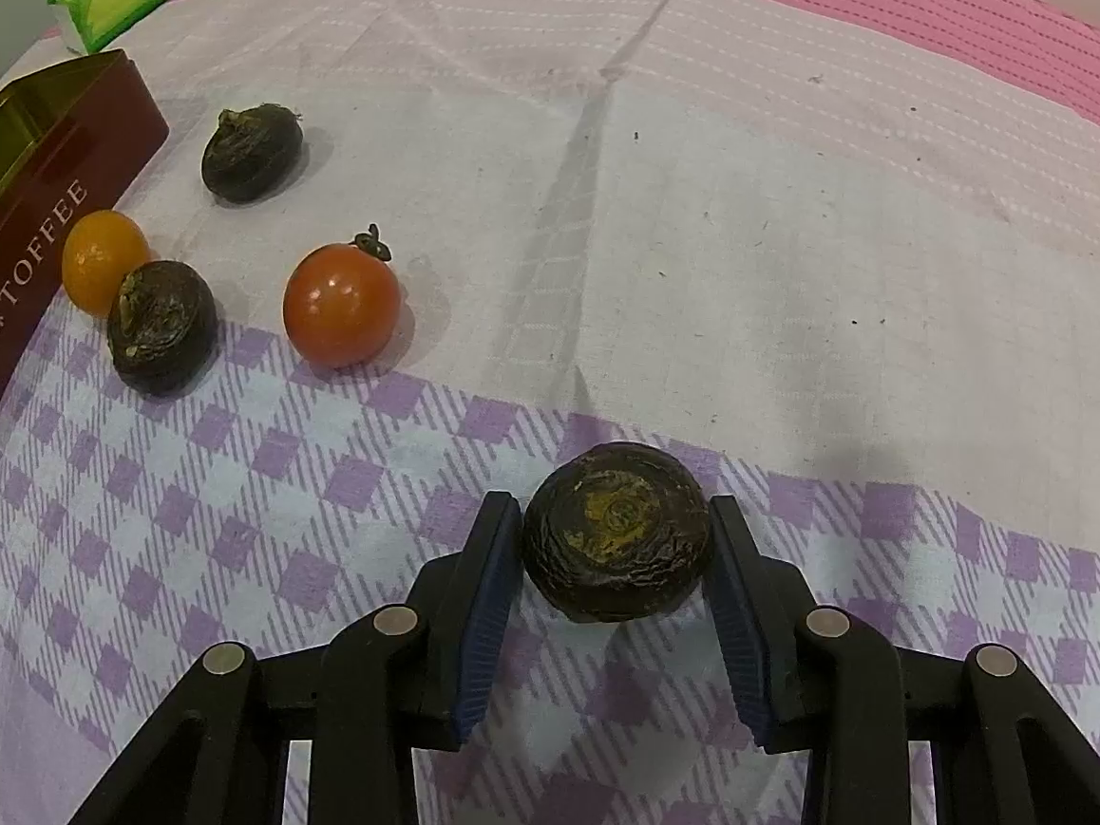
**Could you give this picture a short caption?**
Gripper around a dark, wrinkled fruit

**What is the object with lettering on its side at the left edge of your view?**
It's an open, dark red-brown tin with the word "TOFFEE" on its side.

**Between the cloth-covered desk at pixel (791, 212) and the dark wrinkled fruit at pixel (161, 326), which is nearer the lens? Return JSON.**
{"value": "dark wrinkled fruit"}

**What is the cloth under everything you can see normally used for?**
Covering a table

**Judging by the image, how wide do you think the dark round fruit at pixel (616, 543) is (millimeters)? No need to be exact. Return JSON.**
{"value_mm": 36}

